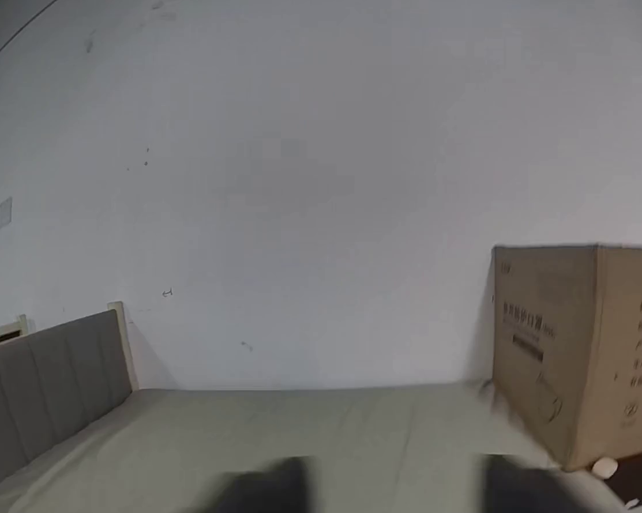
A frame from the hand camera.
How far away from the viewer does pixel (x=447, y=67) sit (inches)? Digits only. 42.0
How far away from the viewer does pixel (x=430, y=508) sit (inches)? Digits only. 17.6
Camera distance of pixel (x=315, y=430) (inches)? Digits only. 32.0
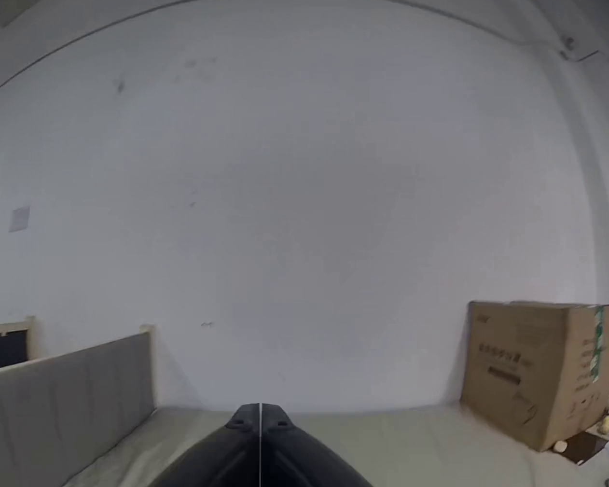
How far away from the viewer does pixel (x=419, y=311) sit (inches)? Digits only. 46.2
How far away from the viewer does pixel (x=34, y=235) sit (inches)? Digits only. 43.0
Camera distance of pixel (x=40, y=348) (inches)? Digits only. 38.1
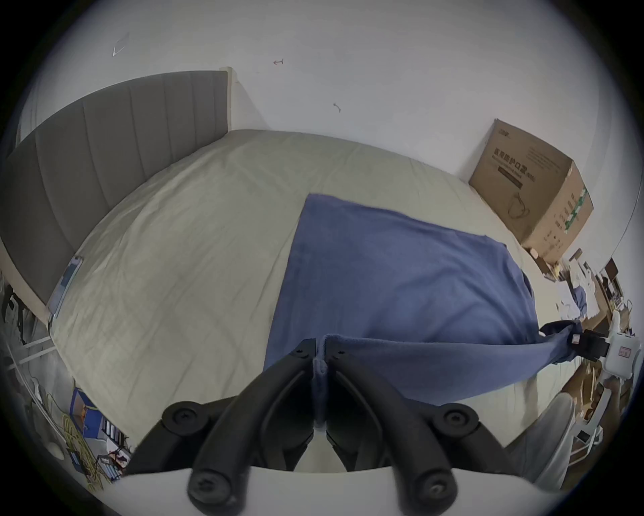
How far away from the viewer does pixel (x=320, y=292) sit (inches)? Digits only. 9.8
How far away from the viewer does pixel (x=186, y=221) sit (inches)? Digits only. 11.8
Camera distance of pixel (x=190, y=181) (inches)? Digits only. 15.6
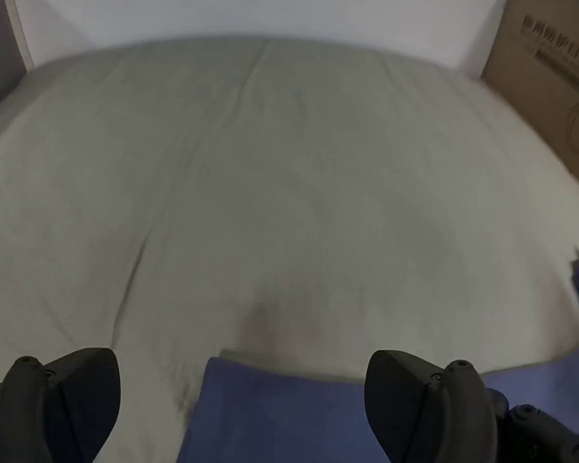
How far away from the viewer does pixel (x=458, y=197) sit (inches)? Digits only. 11.6
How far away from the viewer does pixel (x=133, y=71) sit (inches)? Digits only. 16.2
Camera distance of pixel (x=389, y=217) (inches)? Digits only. 10.1
